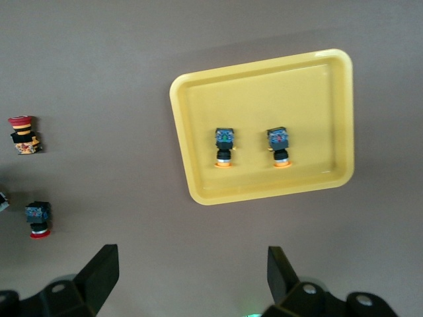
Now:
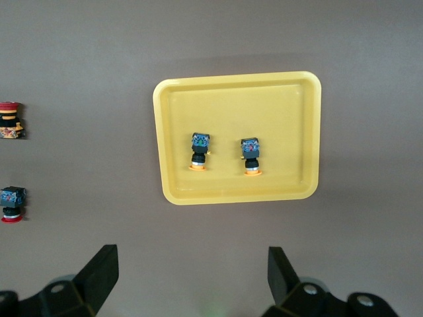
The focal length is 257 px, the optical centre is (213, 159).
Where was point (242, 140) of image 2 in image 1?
[269, 131]
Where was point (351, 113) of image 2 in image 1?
[386, 89]
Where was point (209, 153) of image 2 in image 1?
[234, 148]
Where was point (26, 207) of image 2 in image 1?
[52, 221]
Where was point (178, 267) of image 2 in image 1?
[212, 268]
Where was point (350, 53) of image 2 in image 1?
[382, 22]
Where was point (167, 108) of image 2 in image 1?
[186, 105]
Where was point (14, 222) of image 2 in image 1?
[43, 237]
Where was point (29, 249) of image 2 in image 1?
[60, 262]
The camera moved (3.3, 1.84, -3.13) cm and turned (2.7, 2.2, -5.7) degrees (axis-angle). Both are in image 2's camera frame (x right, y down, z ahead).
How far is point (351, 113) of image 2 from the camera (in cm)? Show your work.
In image 1: (386, 89)
Lens distortion: small
Corrected for the turn = (386, 89) rotated by (-2.7, -2.2, 5.7) degrees = (376, 120)
Shift in x = 376 − 351 = 25 px
Pixels from centre = 376 − 213 = 163 px
Depth = (focal length × move right − pixels from centre × move ahead) ÷ shift = (257 × 3.3 − 163 × (-3.13)) ÷ 25 = (848.1 − (-510.19)) ÷ 25 = 1358.29 ÷ 25 = 54.3 cm
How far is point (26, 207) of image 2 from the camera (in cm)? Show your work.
In image 1: (52, 221)
Lens distortion: small
Corrected for the turn = (52, 221) rotated by (-2.7, -2.2, 5.7) degrees = (30, 218)
Shift in y = 218 − 207 = 11 px
Pixels from centre = 218 − 159 = 59 px
Depth = (focal length × move down − pixels from centre × move ahead) ÷ shift = (257 × 1.84 − 59 × (-3.13)) ÷ 11 = (472.88 − (-184.67)) ÷ 11 = 657.55 ÷ 11 = 59.8 cm
